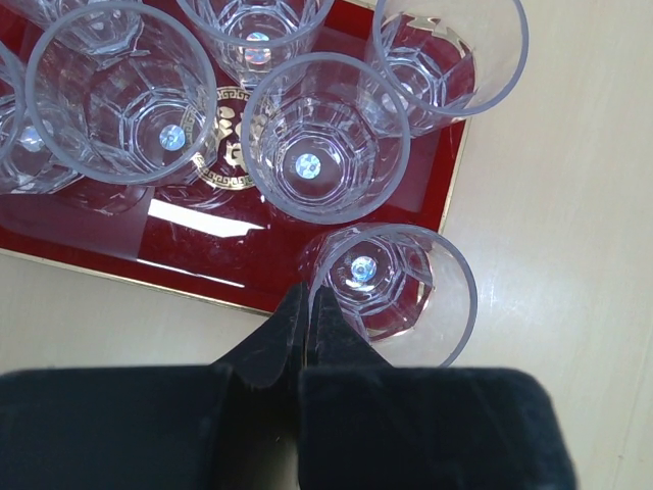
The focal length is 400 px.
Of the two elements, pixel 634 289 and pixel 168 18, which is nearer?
pixel 168 18

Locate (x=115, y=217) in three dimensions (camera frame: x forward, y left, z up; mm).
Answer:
(205, 110, 17)

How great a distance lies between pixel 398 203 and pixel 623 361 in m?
0.17

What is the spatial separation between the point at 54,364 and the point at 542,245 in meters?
0.28

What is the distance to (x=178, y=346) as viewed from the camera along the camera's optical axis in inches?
8.30

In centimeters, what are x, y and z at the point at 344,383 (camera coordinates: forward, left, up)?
(3.4, -0.1, -1.1)

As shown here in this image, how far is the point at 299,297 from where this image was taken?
0.13m

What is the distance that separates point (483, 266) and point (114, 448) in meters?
0.23

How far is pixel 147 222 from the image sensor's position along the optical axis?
0.21 metres

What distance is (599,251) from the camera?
242mm

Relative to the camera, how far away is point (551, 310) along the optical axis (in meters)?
0.24

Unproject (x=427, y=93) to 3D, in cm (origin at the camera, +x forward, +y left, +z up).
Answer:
(21.1, -5.2, 8.4)

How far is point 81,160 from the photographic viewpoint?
0.14m

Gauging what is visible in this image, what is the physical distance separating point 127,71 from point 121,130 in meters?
0.03

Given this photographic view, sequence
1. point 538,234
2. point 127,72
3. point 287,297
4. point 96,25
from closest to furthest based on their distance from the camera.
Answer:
1. point 287,297
2. point 96,25
3. point 127,72
4. point 538,234

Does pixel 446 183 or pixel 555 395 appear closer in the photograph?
pixel 446 183

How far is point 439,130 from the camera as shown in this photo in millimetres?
225

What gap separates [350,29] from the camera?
21.8 centimetres

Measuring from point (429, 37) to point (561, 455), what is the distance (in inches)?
8.72

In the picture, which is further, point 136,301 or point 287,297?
point 136,301

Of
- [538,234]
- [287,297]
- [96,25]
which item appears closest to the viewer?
[287,297]

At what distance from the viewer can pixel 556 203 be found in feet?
0.78

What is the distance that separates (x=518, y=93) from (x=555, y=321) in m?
0.14
